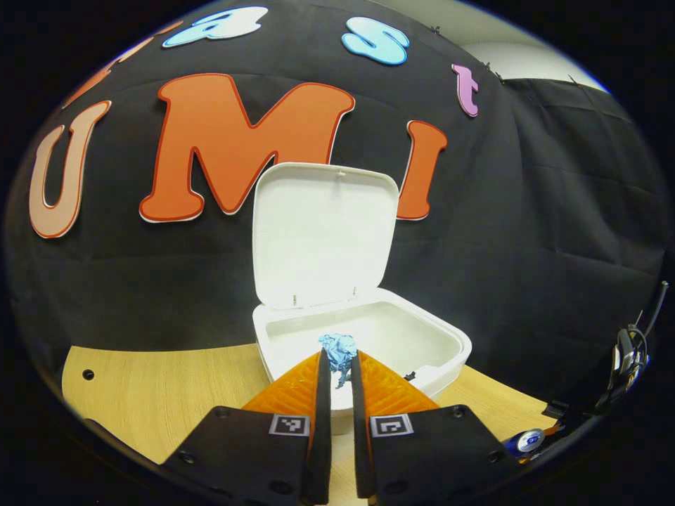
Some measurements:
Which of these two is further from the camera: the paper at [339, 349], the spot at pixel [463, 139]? spot at pixel [463, 139]
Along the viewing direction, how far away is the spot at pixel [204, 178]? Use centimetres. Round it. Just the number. 18
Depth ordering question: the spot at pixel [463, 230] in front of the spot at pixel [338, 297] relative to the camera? No.
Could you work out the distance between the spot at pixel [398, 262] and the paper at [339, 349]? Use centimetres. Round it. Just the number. 25
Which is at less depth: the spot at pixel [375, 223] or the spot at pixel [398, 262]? spot at pixel [375, 223]
